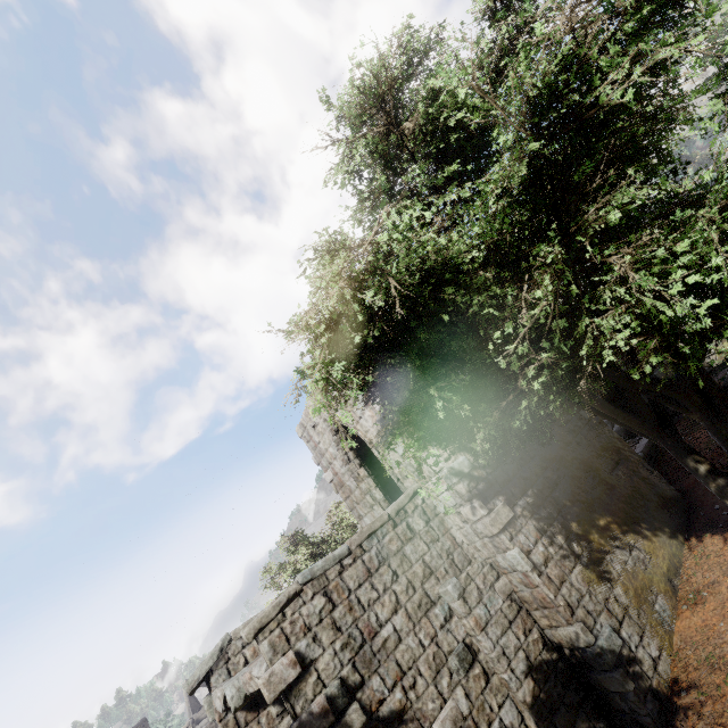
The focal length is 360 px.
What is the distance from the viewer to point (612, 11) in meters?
3.17

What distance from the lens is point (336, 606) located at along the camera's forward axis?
7176 millimetres

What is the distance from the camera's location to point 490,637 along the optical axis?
7.39 m

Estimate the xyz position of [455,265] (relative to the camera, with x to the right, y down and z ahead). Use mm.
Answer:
(1244, -1337, 4945)

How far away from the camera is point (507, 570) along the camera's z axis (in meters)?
8.02

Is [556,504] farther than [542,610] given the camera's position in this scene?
Yes

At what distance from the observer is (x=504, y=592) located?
26.1 ft

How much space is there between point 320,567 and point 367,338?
536 centimetres

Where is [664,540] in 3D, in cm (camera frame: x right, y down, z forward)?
(754, 443, 912)

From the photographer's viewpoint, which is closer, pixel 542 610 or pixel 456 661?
pixel 456 661

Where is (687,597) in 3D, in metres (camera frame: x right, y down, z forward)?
(7.17, 5.18, 8.06)

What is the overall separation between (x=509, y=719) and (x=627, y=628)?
300cm

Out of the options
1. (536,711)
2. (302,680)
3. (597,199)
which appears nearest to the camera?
(597,199)

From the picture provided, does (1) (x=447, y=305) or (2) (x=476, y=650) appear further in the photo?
(2) (x=476, y=650)

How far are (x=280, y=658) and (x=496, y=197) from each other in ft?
26.2

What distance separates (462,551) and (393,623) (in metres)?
2.35

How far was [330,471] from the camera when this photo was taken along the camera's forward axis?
13.2 metres

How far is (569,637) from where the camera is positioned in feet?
23.7

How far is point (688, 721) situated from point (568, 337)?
23.4 feet

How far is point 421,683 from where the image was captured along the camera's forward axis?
6859 mm

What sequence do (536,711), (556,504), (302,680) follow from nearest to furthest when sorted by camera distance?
(302,680)
(536,711)
(556,504)

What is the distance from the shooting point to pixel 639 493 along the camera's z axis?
986 centimetres

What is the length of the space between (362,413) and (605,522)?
6602mm
